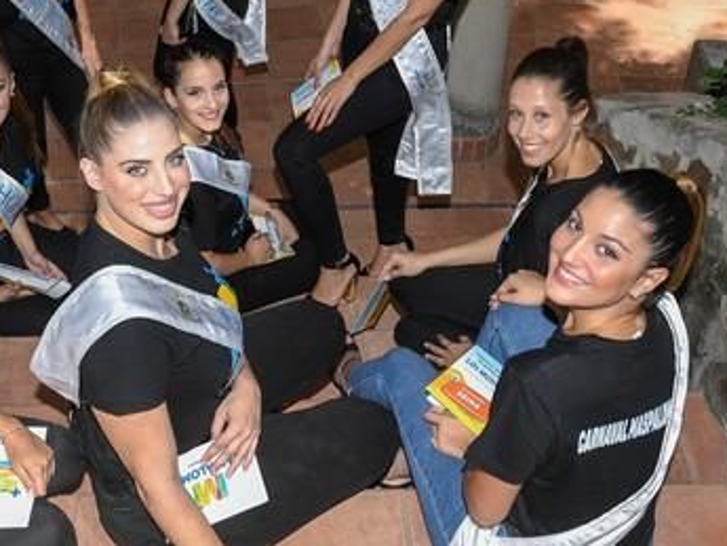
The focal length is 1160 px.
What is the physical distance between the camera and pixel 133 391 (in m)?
2.23

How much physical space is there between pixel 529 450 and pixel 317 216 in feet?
5.20

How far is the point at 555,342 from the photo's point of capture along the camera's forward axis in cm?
234

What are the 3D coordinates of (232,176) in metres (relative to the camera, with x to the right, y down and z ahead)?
(-0.39, -0.29, 3.38)

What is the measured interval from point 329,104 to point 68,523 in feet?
5.08

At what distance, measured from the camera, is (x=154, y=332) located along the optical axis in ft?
7.60

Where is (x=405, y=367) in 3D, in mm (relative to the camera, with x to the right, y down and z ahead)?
(102, 234, 2918)

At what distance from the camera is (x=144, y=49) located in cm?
550

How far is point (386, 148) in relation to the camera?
3875 mm

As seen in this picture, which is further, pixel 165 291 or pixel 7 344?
pixel 7 344

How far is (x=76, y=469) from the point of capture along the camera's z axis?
112 inches

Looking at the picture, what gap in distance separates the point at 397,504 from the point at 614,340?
80cm

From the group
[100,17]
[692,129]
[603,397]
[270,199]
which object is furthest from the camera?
[100,17]

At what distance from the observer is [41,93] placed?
4156 mm

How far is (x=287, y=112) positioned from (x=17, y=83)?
54.2 inches

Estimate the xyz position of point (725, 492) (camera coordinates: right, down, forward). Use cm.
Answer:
(89, 54, 298)

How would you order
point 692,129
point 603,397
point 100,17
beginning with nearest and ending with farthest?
1. point 603,397
2. point 692,129
3. point 100,17

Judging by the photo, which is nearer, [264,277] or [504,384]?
[504,384]

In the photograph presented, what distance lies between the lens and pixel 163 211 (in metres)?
2.39

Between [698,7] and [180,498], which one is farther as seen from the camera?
[698,7]

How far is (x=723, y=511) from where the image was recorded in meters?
2.92

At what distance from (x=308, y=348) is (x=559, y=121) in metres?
0.88

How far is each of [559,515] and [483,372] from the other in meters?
0.44
